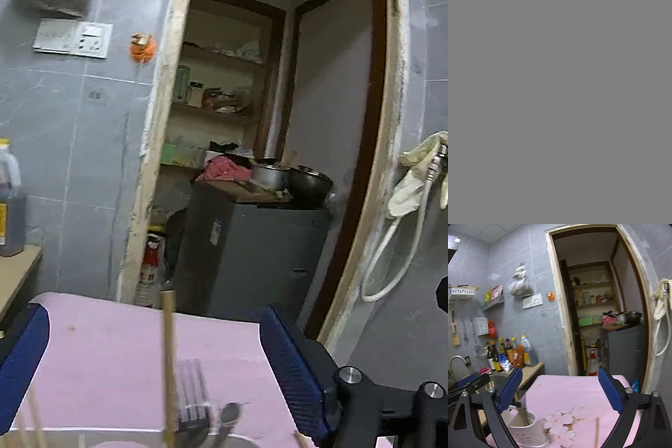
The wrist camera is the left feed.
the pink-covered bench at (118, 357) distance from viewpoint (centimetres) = 41
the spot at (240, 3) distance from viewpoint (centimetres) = 179
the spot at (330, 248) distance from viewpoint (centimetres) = 137
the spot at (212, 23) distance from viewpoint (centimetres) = 188
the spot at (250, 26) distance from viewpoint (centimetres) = 195
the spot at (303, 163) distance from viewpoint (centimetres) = 169
